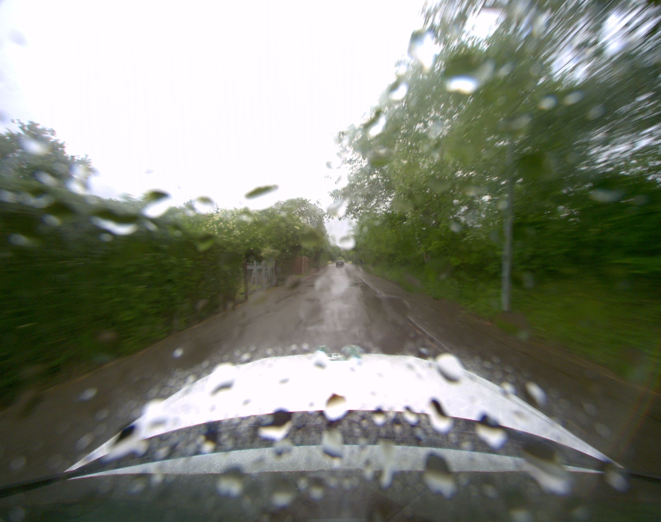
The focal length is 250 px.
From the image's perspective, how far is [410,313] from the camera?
6.68 meters

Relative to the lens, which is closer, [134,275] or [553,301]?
[134,275]

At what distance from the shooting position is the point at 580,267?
15.5 feet

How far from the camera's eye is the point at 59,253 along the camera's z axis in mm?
2944

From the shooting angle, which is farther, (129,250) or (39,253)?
(129,250)

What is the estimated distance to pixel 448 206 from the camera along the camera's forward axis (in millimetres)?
7103

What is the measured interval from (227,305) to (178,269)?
9.63ft

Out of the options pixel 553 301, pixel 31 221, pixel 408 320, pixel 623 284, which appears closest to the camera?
pixel 31 221

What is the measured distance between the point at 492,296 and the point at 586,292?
2.01 m

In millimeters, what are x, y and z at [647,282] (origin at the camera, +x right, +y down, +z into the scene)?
(4466, 326, 3532)

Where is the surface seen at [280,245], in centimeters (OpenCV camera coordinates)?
(-332, -87, 1514)

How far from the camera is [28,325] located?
2.67 meters

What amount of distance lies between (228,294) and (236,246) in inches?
63.2

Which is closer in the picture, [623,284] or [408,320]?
[623,284]

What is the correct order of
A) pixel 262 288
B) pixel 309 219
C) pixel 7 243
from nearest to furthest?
1. pixel 7 243
2. pixel 262 288
3. pixel 309 219

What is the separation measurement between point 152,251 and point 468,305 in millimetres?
7214

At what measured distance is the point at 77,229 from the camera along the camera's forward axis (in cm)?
318

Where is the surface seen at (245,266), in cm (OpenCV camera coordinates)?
(-331, 24, 913)

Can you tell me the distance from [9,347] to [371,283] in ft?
45.8

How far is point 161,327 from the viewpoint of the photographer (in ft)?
15.9

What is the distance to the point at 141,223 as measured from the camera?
4.20 metres

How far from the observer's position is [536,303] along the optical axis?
480cm

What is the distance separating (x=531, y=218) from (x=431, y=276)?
205 inches
